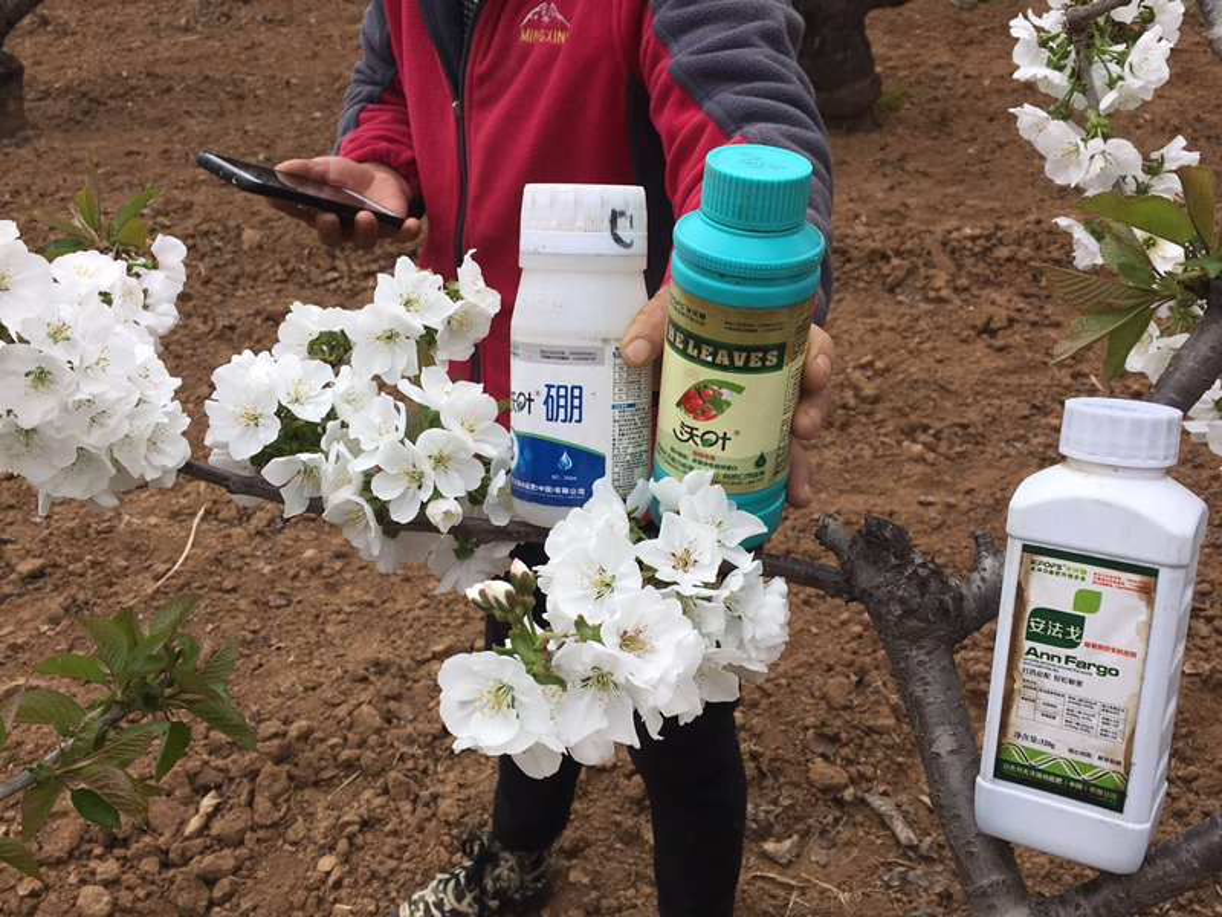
1. Tell me the actual length of the small twig at 514,528.
About 14.0 inches
2. nearer the camera? the bottle with turquoise cap at 740,327 or the smartphone
The bottle with turquoise cap
3. Is it the white cap at 1120,433 or the smartphone that's larger?
The smartphone
4. Could you tell me how long the white plastic bottle at 1091,641 is in the real world?
About 8.2 inches
